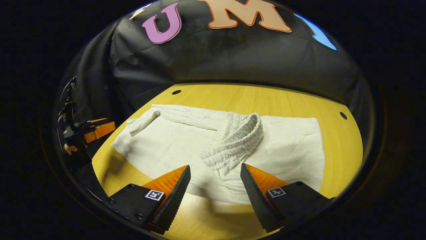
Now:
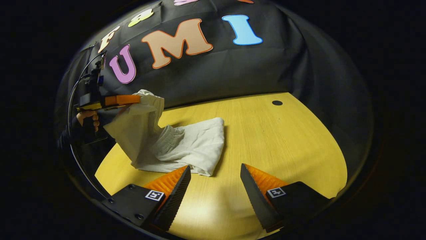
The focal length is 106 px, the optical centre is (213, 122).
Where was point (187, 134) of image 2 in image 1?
[268, 132]
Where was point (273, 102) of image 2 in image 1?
[340, 113]
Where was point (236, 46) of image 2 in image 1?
[316, 41]
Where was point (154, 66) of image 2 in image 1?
[211, 25]
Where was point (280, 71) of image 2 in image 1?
[344, 82]
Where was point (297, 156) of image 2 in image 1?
out of view
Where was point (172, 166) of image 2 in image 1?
hidden
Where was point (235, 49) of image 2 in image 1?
[315, 43]
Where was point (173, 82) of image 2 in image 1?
[234, 51]
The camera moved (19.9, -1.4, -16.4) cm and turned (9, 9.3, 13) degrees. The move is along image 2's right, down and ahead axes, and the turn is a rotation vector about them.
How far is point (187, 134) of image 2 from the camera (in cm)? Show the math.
Same point in image 1: (268, 132)
Lens distortion: too large to triangulate
Depth ≈ 40.0 cm
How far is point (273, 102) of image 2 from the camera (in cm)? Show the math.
Same point in image 1: (340, 113)
Lens distortion: too large to triangulate
Depth ≈ 47.1 cm
